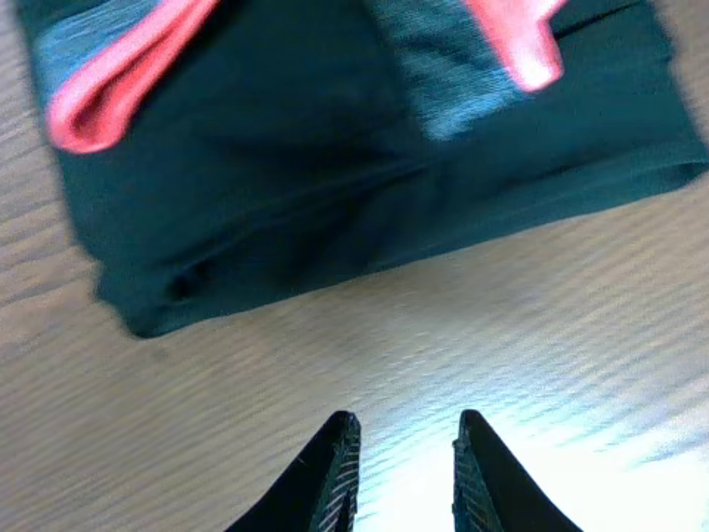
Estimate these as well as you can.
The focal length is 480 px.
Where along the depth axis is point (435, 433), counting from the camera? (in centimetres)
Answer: roughly 19.0 centimeters
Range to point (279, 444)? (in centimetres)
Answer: roughly 20.0 centimeters
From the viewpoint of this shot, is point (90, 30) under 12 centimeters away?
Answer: no
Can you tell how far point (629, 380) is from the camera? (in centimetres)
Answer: roughly 18.0 centimeters
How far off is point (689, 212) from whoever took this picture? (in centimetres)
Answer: roughly 18.1 centimeters
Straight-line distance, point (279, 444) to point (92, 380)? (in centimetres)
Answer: roughly 8.7 centimeters
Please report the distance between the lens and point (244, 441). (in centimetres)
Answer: roughly 20.3 centimeters
